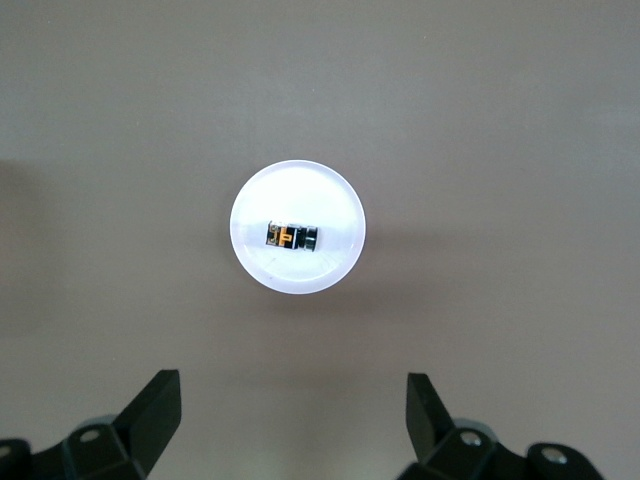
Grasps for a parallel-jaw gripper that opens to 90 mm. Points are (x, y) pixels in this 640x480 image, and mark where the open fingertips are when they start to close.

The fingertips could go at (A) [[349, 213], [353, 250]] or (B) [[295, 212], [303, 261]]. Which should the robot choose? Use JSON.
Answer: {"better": "B", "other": "too_narrow"}

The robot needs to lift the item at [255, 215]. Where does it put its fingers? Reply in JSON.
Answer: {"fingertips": [[296, 217], [299, 255]]}

